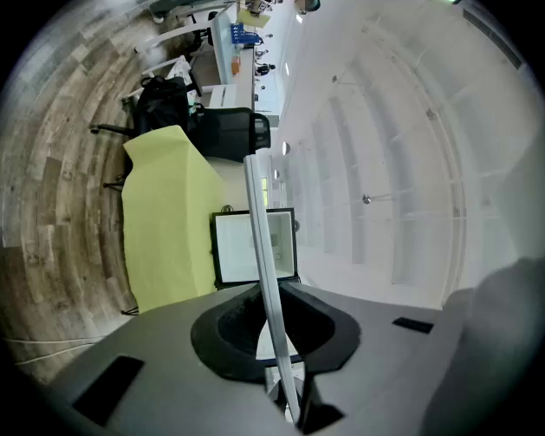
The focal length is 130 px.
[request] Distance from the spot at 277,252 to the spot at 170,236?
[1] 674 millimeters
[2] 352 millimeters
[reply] [1] 674 millimeters
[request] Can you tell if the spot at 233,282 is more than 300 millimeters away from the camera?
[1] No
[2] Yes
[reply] [2] Yes
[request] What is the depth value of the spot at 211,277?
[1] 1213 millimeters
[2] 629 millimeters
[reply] [2] 629 millimeters
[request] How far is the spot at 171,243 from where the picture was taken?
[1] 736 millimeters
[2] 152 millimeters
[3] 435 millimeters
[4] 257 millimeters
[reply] [3] 435 millimeters
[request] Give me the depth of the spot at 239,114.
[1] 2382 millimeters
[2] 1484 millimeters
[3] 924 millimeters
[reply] [3] 924 millimeters
